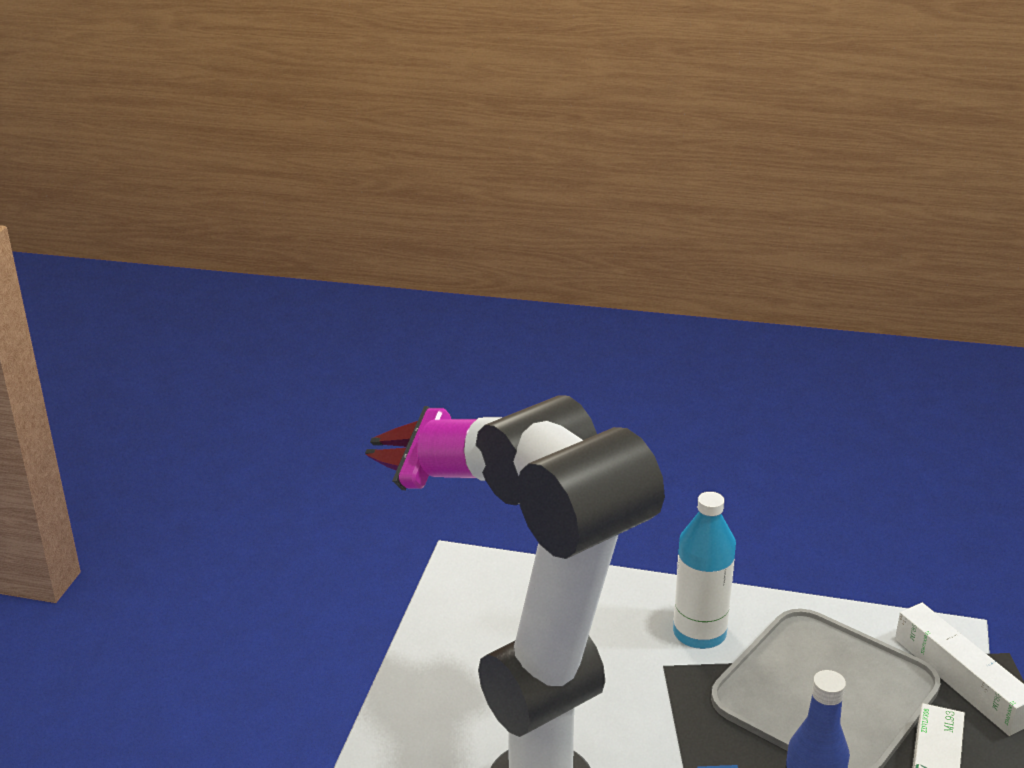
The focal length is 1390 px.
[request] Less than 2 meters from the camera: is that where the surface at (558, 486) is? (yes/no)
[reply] Yes.
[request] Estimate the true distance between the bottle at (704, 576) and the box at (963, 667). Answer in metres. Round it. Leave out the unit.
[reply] 0.3
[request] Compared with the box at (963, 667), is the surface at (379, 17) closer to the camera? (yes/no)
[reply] No.
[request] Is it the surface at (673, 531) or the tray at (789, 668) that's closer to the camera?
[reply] tray at (789, 668)
